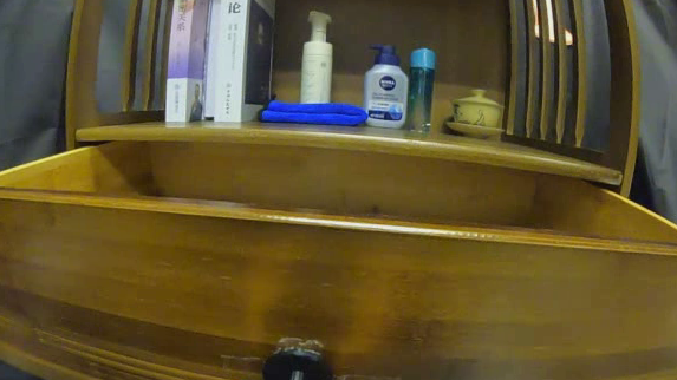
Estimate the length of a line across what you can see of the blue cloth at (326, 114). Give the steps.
Physical size ≈ 13.3 cm
Edge pixels: (261, 111), (367, 116)
Size in the image = √((367 - 261)² + (116 - 111)²) = 106 px
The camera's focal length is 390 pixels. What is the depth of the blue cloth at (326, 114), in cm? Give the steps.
Distance = focal length · physical size / size in the image = 390 · 13.3 / 106 = 48.9 cm
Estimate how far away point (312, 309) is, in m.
0.145
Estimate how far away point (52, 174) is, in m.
0.276
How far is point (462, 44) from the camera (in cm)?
53.4
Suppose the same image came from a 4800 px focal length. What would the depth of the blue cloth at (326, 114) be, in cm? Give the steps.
Distance = focal length · physical size / size in the image = 4800 · 13.3 / 106 = 602.3 cm
